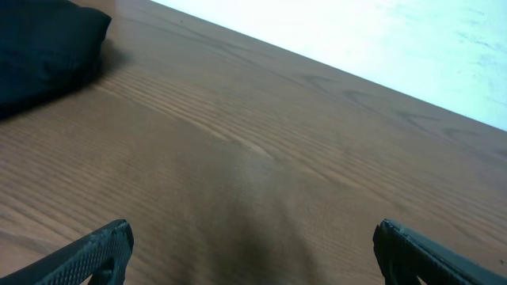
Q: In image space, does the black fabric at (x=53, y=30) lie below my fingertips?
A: no
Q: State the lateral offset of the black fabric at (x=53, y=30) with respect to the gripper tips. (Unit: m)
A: left 0.234
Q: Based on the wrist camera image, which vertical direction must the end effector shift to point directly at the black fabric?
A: up
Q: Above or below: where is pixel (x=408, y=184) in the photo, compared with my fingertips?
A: above
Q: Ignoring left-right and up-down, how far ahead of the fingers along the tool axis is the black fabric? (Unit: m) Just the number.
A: 0.251
